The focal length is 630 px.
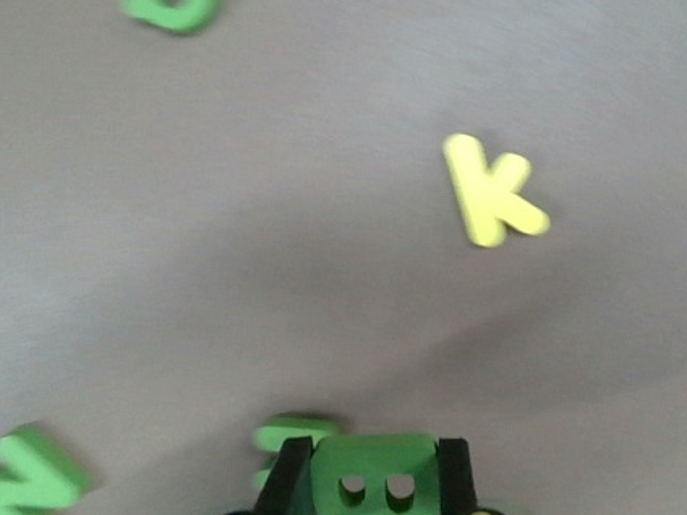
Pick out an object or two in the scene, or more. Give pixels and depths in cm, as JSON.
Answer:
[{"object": "green letter", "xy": [376, 486], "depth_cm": 15.0}]

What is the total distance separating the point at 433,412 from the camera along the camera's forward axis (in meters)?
0.193

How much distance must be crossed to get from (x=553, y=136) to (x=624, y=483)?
0.359 ft

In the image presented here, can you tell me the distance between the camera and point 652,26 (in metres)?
0.166

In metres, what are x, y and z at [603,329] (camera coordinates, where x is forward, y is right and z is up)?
(0.181, 0.078, -0.022)

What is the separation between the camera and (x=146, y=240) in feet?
0.651

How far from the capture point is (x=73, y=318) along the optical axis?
0.676 ft

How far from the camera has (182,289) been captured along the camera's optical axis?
0.653 feet

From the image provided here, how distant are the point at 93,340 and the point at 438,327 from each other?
0.355 ft

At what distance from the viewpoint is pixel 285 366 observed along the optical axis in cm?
19.8

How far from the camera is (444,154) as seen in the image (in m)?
0.180

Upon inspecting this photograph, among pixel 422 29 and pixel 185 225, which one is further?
pixel 185 225

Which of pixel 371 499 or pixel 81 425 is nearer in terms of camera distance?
pixel 371 499

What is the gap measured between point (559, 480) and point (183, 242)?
0.450ft

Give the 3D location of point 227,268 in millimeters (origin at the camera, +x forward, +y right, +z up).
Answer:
(196, -35, -3)

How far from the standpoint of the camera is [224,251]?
0.641ft

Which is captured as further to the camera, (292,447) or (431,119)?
(431,119)

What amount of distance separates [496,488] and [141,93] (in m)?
0.162
